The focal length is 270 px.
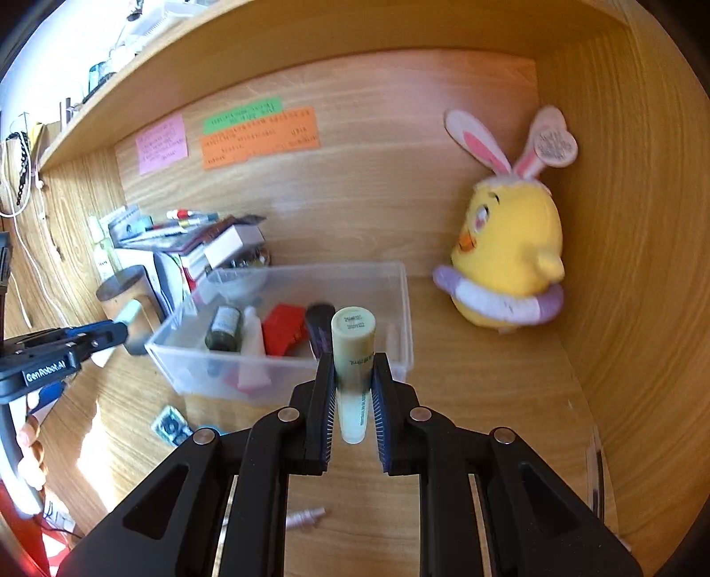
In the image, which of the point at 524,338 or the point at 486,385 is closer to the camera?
the point at 486,385

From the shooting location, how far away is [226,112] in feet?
1.077

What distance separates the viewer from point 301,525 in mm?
145

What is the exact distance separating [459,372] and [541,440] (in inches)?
4.52

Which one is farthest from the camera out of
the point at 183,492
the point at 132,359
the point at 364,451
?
the point at 132,359

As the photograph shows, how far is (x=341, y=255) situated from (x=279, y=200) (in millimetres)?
133

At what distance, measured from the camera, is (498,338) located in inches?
11.48

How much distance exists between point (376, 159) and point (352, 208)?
8.2 cm

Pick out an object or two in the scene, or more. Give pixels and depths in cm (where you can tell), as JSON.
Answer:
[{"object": "counter", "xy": [488, 377], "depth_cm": 24.8}, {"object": "clear bin", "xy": [284, 369]}]

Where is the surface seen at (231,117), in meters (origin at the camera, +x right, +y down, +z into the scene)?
(-0.184, -0.276, 0.333)

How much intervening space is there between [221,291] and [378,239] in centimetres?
24.6

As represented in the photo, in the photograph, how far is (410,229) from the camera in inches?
15.47

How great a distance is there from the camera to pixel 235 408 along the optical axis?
0.249 m

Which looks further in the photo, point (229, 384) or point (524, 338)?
point (524, 338)

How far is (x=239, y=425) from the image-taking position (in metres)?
0.232

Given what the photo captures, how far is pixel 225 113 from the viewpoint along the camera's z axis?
0.330 metres

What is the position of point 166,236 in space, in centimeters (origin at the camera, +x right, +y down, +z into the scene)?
(-28.2, -9.0, 34.8)

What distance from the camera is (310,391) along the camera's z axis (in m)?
0.089
